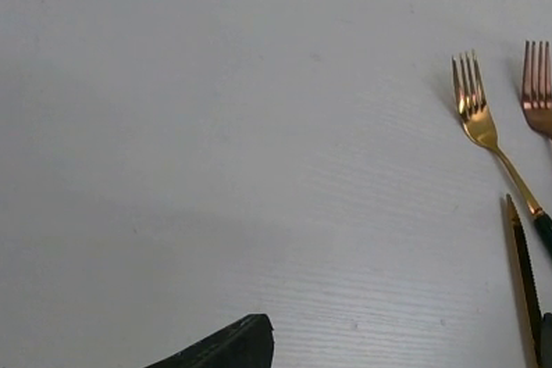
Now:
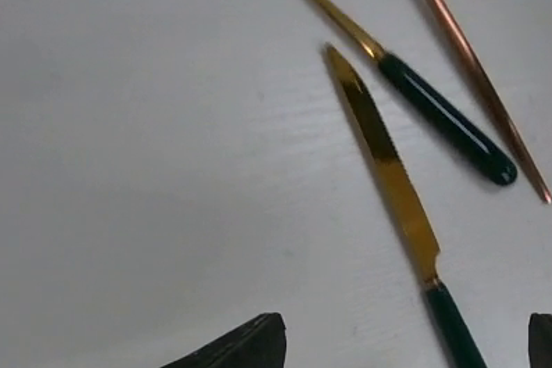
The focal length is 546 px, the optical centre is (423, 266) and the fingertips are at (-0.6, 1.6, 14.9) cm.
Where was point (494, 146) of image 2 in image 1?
out of view
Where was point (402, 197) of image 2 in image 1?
[532, 313]
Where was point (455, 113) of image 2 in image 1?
out of view
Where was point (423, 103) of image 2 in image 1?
out of view
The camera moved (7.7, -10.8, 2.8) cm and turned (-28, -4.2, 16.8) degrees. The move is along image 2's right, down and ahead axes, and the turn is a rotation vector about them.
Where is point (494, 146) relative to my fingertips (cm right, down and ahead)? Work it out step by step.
In image 1: out of view, so can't triangulate
Depth ≈ 25.3 cm
Right of the camera = (x - centre x) · depth / focal length = (494 - 423) · 25.3 / 546 = 3.3 cm
Down from the camera = (y - centre y) · depth / focal length = (146 - 266) · 25.3 / 546 = -5.6 cm
From the fingertips = (right, down, depth) - fingertips = (3.3, -5.6, 25.3) - (-0.6, 1.6, 14.9) = (3.9, -7.2, 10.4) cm
Would the fingertips close on that exact spot? no
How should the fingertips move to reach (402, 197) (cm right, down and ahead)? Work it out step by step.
In image 1: (532, 313)
Lens distortion: small
Without the rotation = (532, 313) rotated by (28, 4.2, -16.8) degrees = (555, -11)
Shift in y = -11 - 197 = -208 px
Pixels from centre = -11 - 266 = -277 px
Depth = (focal length · move down - pixels from centre · move ahead) / shift = (546 · (-10.8) - (-277) · 2.8) / (-208) = (-5896.8 - (-775.6)) / (-208) = -5121.2 / (-208) = 24.6 cm
Right of the camera = (x - centre x) · depth / focal length = (402 - 423) · 24.6 / 546 = -0.9 cm
Down from the camera = (y - centre y) · depth / focal length = (197 - 266) · 24.6 / 546 = -3.1 cm
From the fingertips = (right, down, depth) - fingertips = (-0.9, -3.1, 24.6) - (-0.6, 1.6, 14.9) = (-0.3, -4.7, 9.7) cm
Would the fingertips close on that exact spot? no
